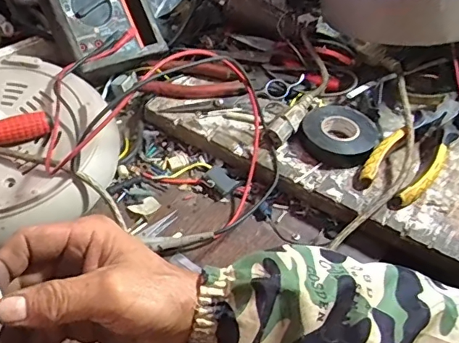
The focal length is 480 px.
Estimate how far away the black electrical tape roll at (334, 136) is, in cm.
48.8
